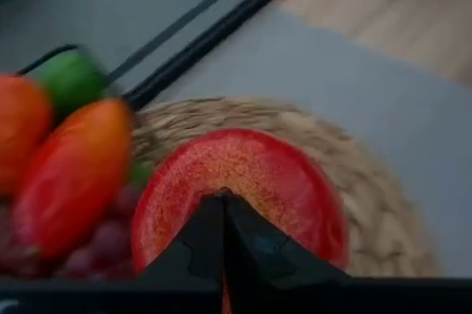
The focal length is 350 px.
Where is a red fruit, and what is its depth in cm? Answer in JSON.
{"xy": [75, 176], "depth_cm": 20.3}
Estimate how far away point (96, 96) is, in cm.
26.3
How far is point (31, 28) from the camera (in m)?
2.084
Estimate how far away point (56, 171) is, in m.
0.203
